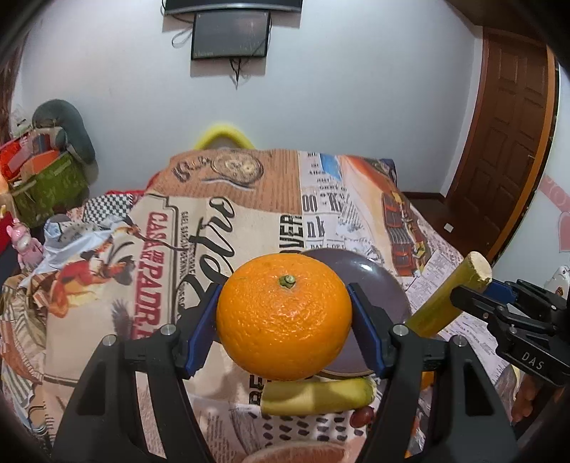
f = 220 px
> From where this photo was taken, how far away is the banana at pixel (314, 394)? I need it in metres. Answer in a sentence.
The camera sees the banana at pixel (314, 394) at a depth of 0.159 m.
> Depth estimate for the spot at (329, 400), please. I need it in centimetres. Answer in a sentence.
Along the camera's viewing axis, the spot at (329, 400) is 15.4 cm out.
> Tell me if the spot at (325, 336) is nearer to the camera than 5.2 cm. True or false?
False.
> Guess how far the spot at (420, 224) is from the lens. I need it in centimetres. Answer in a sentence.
The z-distance from the camera to the spot at (420, 224) is 46.5 cm.
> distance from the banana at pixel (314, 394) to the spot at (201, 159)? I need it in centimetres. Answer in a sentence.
As the crow flies, the banana at pixel (314, 394) to the spot at (201, 159) is 51.1 cm.
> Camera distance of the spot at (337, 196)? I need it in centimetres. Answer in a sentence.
The distance from the camera to the spot at (337, 196) is 47.8 cm.
